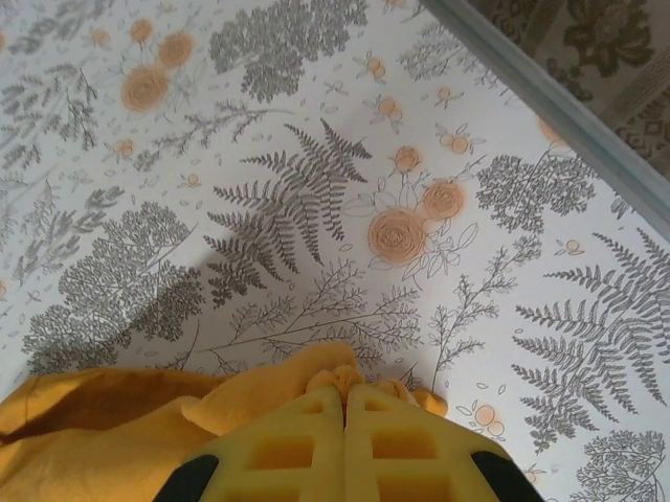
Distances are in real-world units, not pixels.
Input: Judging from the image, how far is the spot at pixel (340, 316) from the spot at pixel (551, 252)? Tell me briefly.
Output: Looks like 14.7cm.
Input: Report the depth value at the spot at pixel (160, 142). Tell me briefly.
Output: 32.0cm or so.
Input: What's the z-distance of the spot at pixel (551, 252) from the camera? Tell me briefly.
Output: Approximately 27.1cm.
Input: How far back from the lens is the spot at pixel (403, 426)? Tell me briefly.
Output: Its depth is about 7.2cm.
